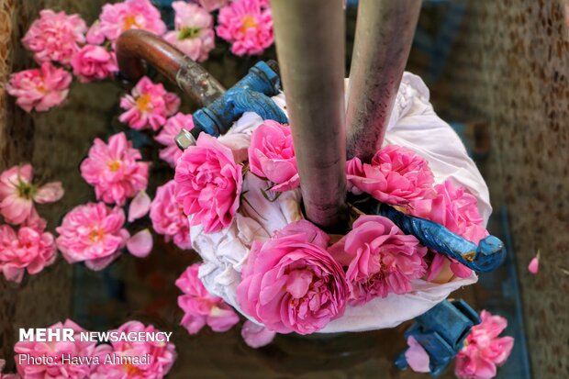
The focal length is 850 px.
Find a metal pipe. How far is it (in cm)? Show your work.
Pixel: (165, 65)
Endpoints: (117, 40), (222, 94)
Apparent size = sqrt((222 - 117)^2 + (94 - 40)^2) = 118 px
True size ≈ 9.8 cm
Depth = focal length * true size / apparent size = 850 * 9.8 / 118 = 70.6 cm
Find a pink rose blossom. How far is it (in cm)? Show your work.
Pixel: (293, 281)
Endpoints: (286, 332), (300, 220)
Apparent size = sqrt((300 - 286)^2 + (332 - 220)^2) = 113 px
True size ≈ 7.0 cm
Depth = focal length * true size / apparent size = 850 * 7.0 / 113 = 52.7 cm
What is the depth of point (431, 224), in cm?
51.7
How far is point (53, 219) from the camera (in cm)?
81.5
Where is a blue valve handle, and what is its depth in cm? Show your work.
Pixel: (449, 241)
Endpoints: (377, 211), (501, 262)
Apparent size = sqrt((501 - 377)^2 + (262 - 211)^2) = 134 px
True size ≈ 7.9 cm
Depth = focal length * true size / apparent size = 850 * 7.9 / 134 = 50.1 cm
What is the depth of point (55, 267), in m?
0.797
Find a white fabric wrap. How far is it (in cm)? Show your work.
Pixel: (287, 210)
Endpoints: (199, 271), (472, 161)
Apparent size = sqrt((472 - 199)^2 + (271 - 161)^2) = 294 px
True size ≈ 19.8 cm
Depth = focal length * true size / apparent size = 850 * 19.8 / 294 = 57.2 cm
